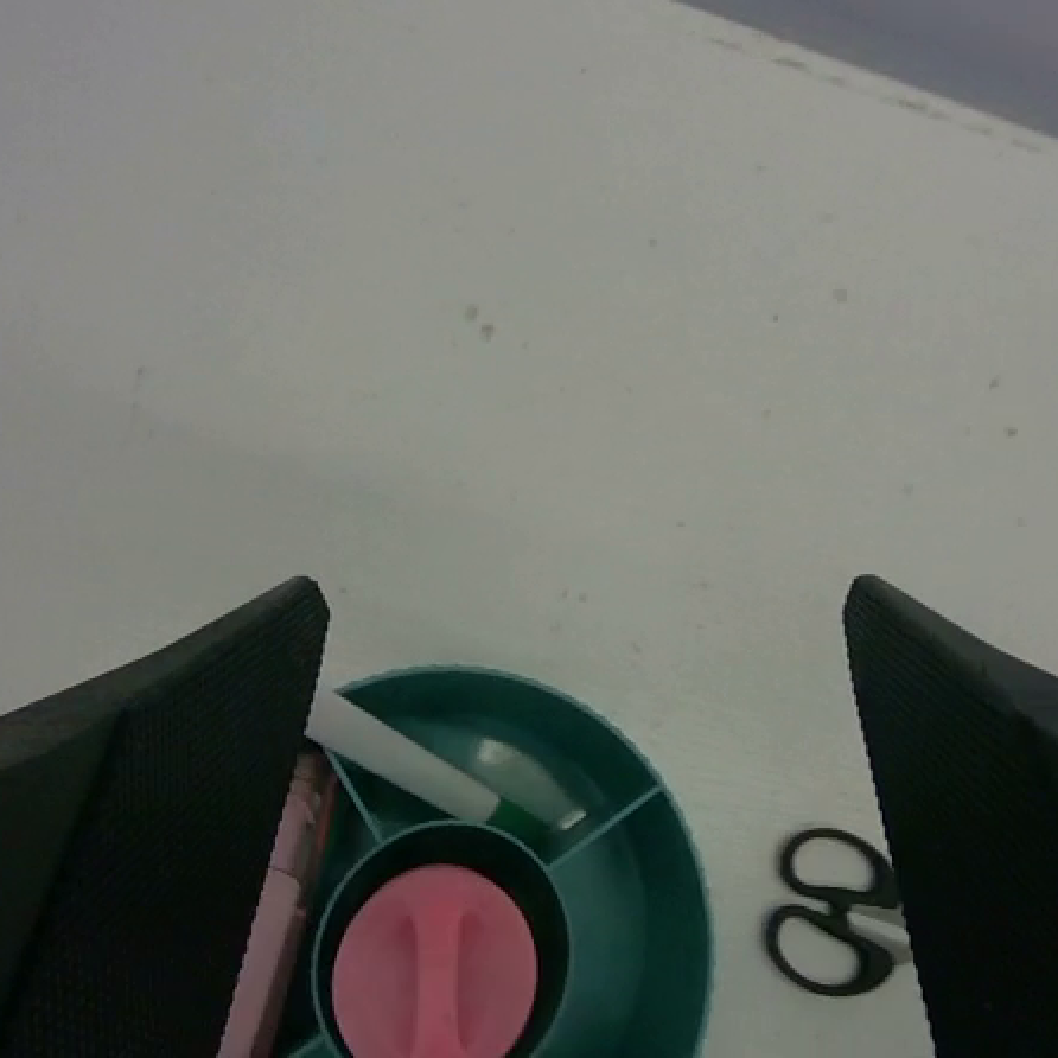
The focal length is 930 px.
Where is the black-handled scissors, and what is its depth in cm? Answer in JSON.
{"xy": [876, 902], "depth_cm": 35.6}
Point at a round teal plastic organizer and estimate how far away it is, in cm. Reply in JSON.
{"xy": [622, 988], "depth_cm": 30.6}
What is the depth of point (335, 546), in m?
0.37
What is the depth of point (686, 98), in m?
0.49
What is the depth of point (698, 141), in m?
0.48
